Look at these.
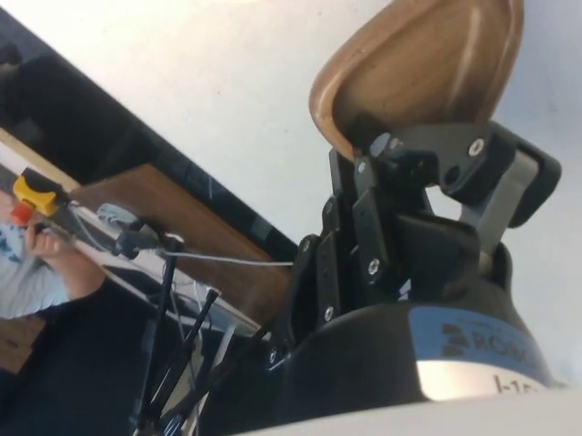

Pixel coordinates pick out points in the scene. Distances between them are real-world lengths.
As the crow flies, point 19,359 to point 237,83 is 280.4 centimetres.
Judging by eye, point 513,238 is 49.2 centimetres from the camera.
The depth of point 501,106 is 36.3 centimetres.
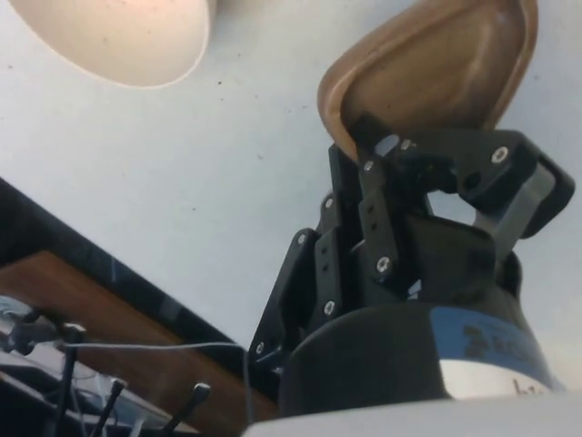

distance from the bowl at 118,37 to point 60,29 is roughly 3.2 centimetres
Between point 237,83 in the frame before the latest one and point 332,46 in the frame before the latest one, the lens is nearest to point 332,46 in the frame before the latest one.
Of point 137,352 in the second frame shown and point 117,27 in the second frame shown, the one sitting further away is point 137,352 in the second frame shown.
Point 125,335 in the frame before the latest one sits 258.0 centimetres from the camera.
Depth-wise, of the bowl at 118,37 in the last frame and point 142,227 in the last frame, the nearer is the bowl at 118,37 in the last frame.
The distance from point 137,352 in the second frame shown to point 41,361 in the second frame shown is 43.9 centimetres.
